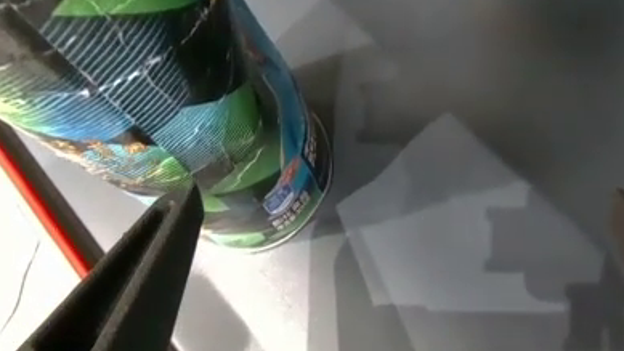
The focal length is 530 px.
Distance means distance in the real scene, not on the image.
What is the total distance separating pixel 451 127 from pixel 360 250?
65mm

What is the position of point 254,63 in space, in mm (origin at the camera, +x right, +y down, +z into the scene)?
(-14, -27, 131)

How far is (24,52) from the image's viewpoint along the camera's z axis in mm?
86

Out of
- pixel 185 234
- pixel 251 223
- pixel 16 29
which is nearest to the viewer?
pixel 16 29

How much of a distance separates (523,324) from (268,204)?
0.105 meters

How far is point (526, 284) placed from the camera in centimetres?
19.0

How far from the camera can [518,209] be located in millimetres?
200

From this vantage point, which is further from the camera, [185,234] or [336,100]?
[336,100]

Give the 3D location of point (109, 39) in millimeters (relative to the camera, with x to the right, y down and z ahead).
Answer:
(-33, -22, 91)

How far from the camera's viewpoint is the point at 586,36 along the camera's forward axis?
22.0 cm

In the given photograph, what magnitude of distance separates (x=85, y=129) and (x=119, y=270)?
1.16 inches

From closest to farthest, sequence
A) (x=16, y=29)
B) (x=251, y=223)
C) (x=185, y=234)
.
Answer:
(x=16, y=29)
(x=185, y=234)
(x=251, y=223)

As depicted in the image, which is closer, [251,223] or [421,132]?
[251,223]

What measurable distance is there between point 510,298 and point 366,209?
6.7cm

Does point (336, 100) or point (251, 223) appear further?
point (336, 100)

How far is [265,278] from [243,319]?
0.018 meters

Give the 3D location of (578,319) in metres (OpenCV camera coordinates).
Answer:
(0.100, 0.054, 0.182)

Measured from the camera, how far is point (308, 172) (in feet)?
0.616

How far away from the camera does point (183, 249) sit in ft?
0.370

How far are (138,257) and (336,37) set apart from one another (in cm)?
17.0

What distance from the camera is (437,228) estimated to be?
20.4 centimetres

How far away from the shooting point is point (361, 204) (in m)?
0.213

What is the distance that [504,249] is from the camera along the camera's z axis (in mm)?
196
